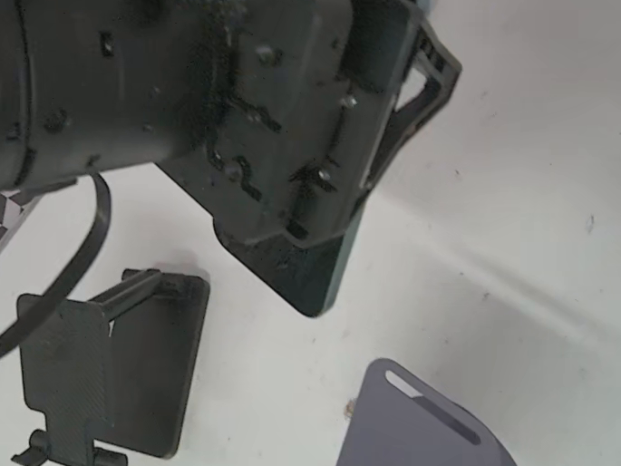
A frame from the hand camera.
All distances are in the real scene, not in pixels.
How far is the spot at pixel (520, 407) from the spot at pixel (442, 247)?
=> ~9 cm
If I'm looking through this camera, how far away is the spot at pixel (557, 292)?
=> ~37 cm
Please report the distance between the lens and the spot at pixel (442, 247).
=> ~39 cm
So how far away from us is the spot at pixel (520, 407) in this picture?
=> ~36 cm
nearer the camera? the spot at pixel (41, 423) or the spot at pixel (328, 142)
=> the spot at pixel (328, 142)
